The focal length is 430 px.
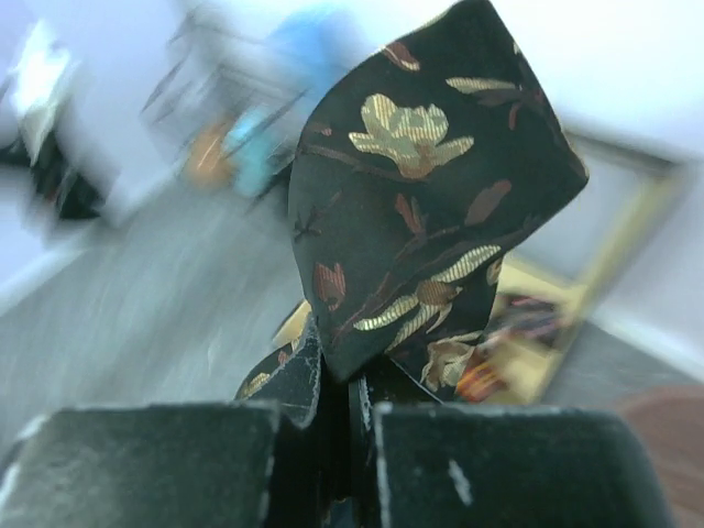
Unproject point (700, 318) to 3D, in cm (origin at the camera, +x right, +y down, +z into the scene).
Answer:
(43.3, 6.6, 52.7)

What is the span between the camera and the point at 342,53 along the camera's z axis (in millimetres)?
625

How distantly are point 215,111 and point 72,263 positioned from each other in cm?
40.4

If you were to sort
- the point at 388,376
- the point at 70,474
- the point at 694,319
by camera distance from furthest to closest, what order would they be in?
the point at 694,319
the point at 388,376
the point at 70,474

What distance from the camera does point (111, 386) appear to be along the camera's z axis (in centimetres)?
65.1

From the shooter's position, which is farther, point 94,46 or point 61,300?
point 61,300

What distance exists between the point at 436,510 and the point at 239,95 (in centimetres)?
95.3

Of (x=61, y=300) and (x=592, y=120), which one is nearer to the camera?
(x=592, y=120)

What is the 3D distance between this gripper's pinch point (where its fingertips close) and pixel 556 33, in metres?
0.415

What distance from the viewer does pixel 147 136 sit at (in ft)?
2.793

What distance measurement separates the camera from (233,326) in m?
0.686

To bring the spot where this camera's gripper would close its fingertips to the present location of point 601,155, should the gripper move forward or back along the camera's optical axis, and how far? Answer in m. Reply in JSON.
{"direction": "forward", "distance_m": 0.291}

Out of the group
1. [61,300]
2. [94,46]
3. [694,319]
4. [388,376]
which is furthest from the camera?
[61,300]

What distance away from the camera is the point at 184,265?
2.519ft

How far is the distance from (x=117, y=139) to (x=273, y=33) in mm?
385

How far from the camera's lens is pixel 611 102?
425mm

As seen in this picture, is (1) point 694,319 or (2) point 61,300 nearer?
(1) point 694,319

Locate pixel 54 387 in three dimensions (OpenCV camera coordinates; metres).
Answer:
(-0.459, 0.191, 0.661)

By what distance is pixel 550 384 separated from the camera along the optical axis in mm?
575

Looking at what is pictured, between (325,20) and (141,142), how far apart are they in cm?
46.2

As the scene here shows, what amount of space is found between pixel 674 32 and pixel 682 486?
19.09 inches

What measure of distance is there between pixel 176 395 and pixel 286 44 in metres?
0.527

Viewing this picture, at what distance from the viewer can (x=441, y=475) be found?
3.1 centimetres

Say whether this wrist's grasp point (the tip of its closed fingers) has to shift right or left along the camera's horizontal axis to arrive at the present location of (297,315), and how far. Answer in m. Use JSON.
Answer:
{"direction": "left", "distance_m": 0.075}

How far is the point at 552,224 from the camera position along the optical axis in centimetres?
58.4

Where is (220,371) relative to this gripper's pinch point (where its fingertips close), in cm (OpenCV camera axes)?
(-19.2, 13.9, 49.5)

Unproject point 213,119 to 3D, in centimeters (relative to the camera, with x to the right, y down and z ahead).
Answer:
(-28.0, -29.9, 88.1)
